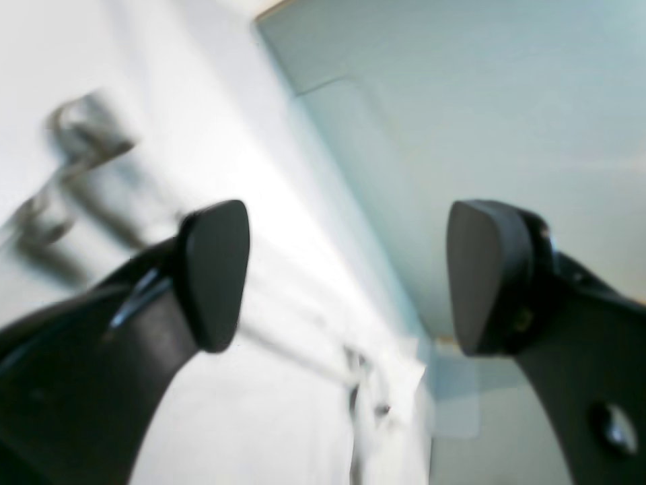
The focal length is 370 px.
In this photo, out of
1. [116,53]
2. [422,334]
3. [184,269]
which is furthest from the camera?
[422,334]

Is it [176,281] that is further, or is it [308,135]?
[308,135]

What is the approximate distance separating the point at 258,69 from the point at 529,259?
0.51 meters

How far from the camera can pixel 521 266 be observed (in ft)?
0.24

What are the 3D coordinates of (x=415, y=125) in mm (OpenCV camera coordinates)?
(132, -165, 510)

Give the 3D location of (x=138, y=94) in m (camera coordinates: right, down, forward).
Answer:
(-0.161, -0.130, 0.335)

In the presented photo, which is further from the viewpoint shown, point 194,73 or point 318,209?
point 318,209

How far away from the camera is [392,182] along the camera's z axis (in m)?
0.59

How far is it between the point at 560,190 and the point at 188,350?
1.832ft

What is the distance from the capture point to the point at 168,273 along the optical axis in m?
0.08

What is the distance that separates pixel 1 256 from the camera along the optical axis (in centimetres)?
22.9

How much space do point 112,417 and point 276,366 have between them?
352 millimetres

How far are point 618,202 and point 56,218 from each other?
622 millimetres

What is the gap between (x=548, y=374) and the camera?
7.2 centimetres

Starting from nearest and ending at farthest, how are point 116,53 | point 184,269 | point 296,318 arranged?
point 184,269 < point 116,53 < point 296,318

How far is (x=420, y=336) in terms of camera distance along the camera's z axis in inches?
33.19

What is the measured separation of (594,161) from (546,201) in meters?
0.09

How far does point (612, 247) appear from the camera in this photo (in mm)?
521

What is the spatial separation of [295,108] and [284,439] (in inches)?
17.45

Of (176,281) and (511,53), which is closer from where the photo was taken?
(176,281)

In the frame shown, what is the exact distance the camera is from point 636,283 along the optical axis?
54.5 cm

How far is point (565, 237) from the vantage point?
0.54 metres

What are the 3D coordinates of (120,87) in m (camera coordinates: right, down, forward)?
(-0.169, -0.130, 0.323)
